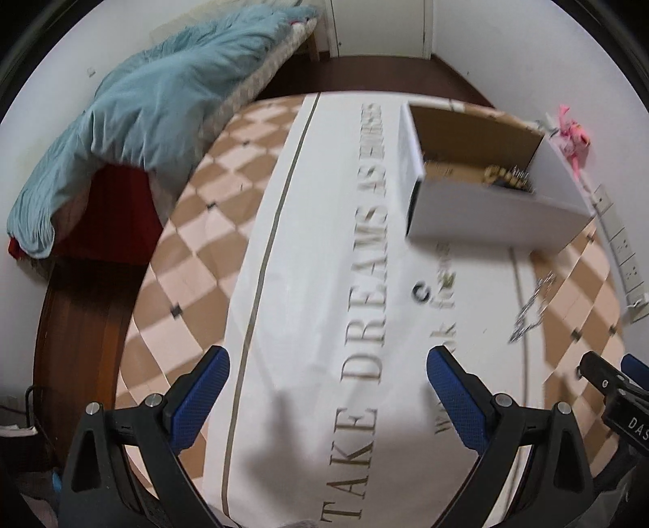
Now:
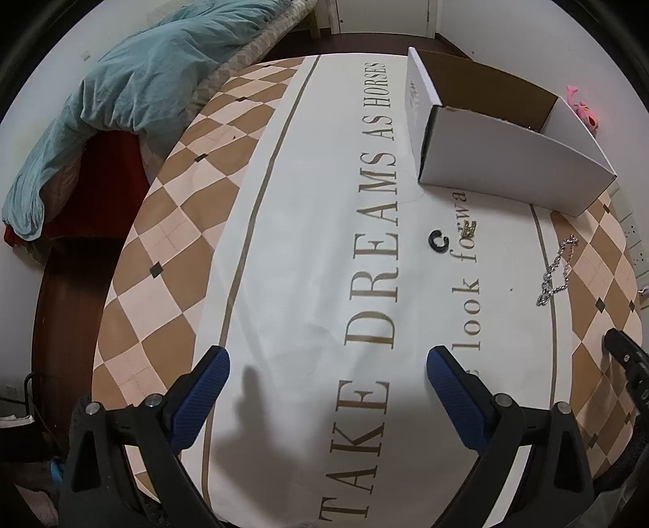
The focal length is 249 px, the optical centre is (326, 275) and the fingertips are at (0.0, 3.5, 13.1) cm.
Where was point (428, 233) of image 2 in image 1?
[412, 286]
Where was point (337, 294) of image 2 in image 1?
[335, 340]
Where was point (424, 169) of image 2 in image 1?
[410, 229]
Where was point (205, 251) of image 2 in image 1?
[222, 299]
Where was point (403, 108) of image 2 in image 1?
[395, 159]
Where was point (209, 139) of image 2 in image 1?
[217, 185]
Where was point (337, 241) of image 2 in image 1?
[334, 294]
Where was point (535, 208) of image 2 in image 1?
[514, 251]
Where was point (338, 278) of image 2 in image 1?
[335, 326]
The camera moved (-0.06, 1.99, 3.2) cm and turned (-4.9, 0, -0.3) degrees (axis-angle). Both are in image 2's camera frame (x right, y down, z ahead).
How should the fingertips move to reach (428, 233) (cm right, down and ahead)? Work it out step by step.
In image 1: (412, 286)
Lens distortion: too large to triangulate
Depth ≈ 15.2 cm
Right of the camera ≈ 6.7 cm
Down from the camera ≈ -2.8 cm
Offset = (right, down, depth) − fingertips = (6.7, -2.8, 15.2) − (0.0, 3.5, 13.1) = (6.7, -6.3, 2.1) cm
Would closing now pinch that exact spot? no
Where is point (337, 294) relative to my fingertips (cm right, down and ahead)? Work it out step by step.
In image 1: (335, 340)
Lens distortion: small
Without the rotation = (335, 340) rotated by (4.9, 0, 0.3) degrees = (335, 318)
Disparity in y = 318 − 294 = 24 px
Pixels from centre = 318 − 275 = 43 px
Depth = (focal length × move down − pixels from centre × move ahead) / disparity = (249 × 1.99 − 43 × 3.2) / 24 = (495.51 − 137.6) / 24 = 357.91 / 24 = 14.9 cm
Right of the camera = (x − centre x) × depth / focal length = (337 − 326) × 14.9 / 249 = 0.7 cm
Down from the camera = (y − centre y) × depth / focal length = (294 − 275) × 14.9 / 249 = 1.1 cm
Offset = (right, down, depth) − fingertips = (0.7, 1.1, 14.9) − (0.0, 3.5, 13.1) = (0.7, -2.4, 1.8) cm
Would closing now pinch that exact spot? no
